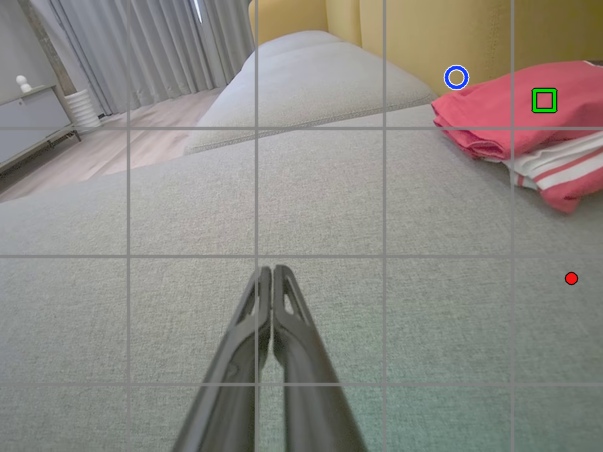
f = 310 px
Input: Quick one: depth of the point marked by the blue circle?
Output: 62.6 cm
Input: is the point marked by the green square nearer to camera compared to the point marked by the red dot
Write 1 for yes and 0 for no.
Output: 0
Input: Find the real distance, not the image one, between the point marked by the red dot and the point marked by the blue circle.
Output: 56.4 cm
